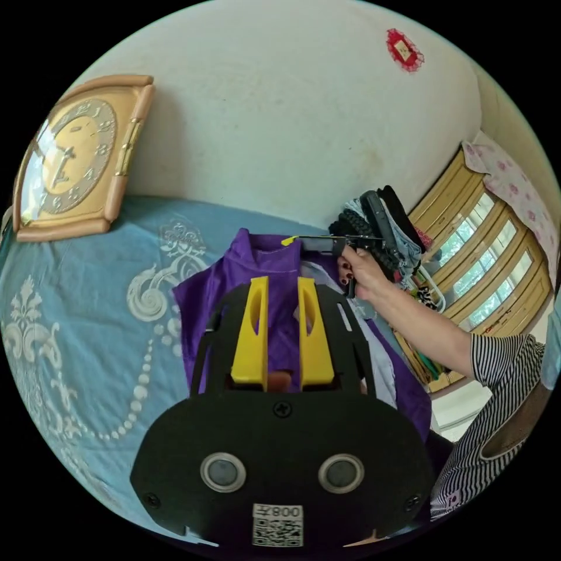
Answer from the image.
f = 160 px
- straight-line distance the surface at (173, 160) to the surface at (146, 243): 29.9 centimetres.
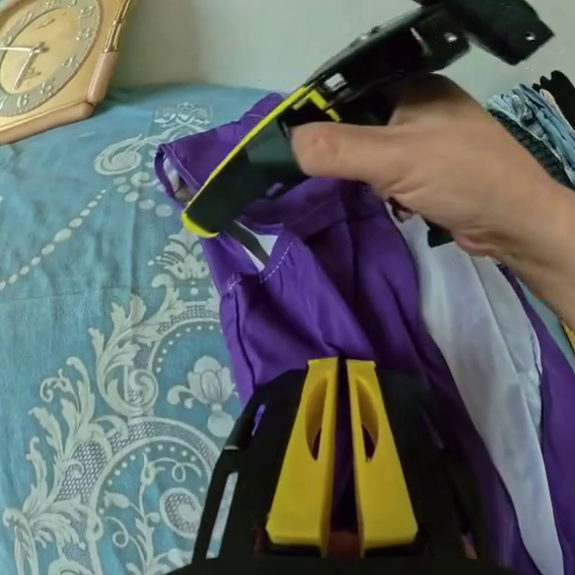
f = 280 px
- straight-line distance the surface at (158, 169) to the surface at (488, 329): 49.9 centimetres.
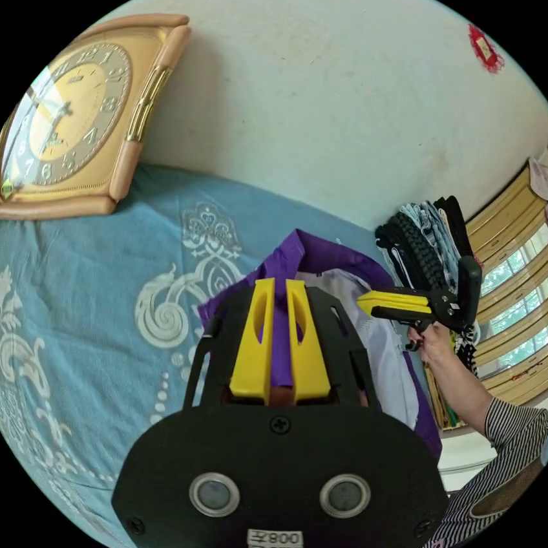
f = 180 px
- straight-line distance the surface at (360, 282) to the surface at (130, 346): 52.0 centimetres.
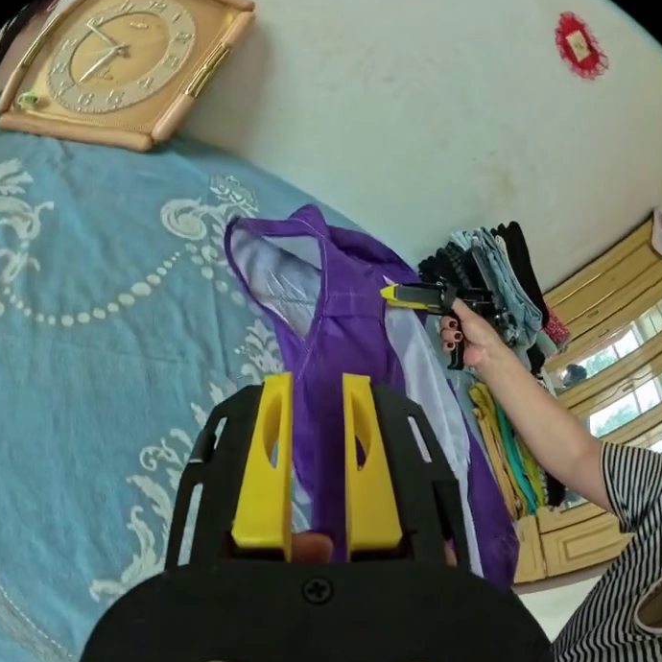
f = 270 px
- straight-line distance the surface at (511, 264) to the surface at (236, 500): 112.0 centimetres.
